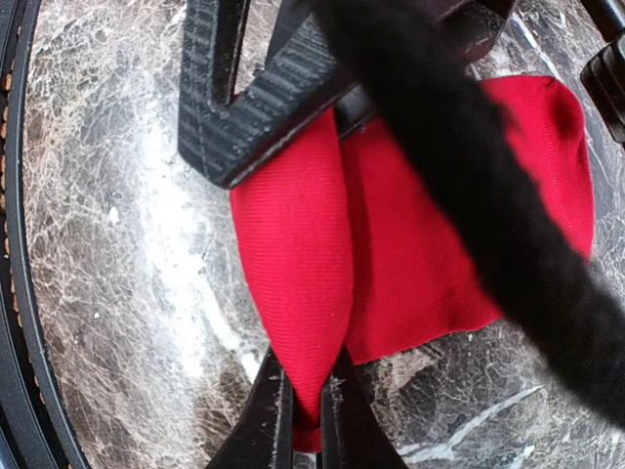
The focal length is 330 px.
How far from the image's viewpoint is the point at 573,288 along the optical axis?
0.095 m

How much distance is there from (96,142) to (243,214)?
0.228 ft

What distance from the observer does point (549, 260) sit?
0.314 ft

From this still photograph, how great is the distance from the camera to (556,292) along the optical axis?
0.095 metres

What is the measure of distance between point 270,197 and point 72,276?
0.080 metres

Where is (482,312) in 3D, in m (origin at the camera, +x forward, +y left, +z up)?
(0.096, -0.058, -0.025)

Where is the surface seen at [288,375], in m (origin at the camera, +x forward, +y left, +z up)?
(0.065, 0.003, -0.029)

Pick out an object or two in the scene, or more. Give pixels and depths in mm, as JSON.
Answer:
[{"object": "small bright red fabric socks", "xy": [430, 225], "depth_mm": 95}, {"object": "dark marble tabletop", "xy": [108, 294], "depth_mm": 96}]

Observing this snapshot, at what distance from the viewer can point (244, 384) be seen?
0.097m

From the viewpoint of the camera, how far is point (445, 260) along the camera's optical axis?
0.313 ft

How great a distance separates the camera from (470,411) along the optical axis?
0.099 metres

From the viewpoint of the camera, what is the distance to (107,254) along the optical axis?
0.318ft

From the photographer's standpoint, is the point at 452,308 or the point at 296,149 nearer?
the point at 296,149

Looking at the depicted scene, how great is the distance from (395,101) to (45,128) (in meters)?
0.124

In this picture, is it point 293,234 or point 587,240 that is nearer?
point 293,234

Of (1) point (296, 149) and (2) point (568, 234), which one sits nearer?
(1) point (296, 149)

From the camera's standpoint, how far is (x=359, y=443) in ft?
0.144

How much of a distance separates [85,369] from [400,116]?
13.2cm
